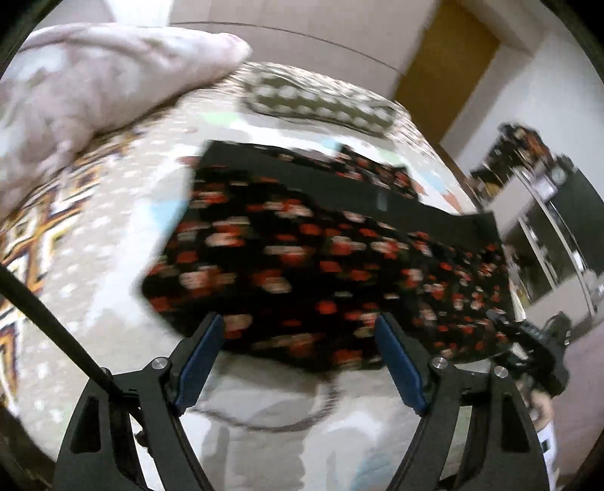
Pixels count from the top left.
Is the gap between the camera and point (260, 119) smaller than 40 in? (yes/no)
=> Yes.
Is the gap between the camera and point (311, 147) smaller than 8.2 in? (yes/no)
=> No.
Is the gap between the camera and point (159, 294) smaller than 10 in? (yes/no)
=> Yes.
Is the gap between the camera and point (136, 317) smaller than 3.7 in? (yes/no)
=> No.
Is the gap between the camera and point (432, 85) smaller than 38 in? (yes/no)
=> No.
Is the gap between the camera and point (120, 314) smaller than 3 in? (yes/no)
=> No.
